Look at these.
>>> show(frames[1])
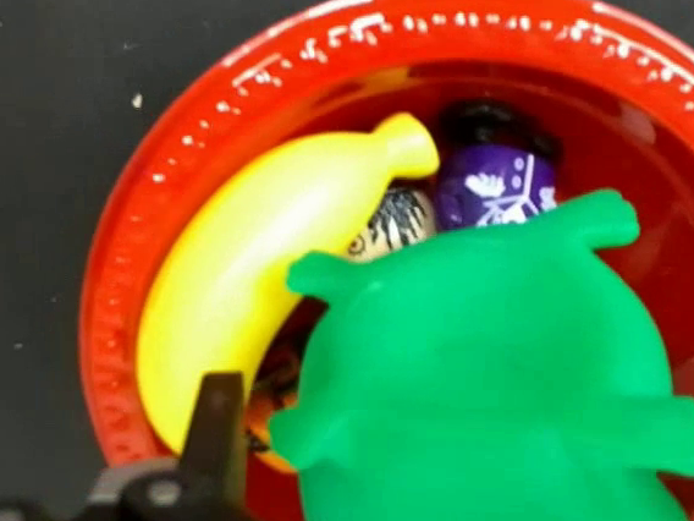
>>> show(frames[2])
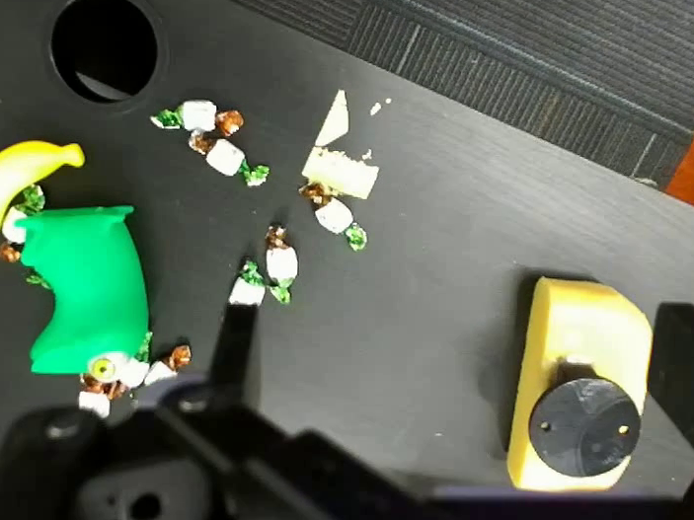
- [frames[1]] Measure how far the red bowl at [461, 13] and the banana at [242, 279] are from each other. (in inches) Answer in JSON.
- {"value_in": 2.9}
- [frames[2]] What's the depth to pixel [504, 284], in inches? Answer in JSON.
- {"value_in": 21.2}
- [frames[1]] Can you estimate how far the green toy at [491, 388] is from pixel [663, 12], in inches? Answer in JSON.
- {"value_in": 5.2}
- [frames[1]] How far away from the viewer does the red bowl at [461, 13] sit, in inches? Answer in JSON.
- {"value_in": 7.6}
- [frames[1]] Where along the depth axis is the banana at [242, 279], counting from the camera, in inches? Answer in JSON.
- {"value_in": 7.7}
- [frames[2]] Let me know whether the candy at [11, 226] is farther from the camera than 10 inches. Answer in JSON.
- {"value": true}
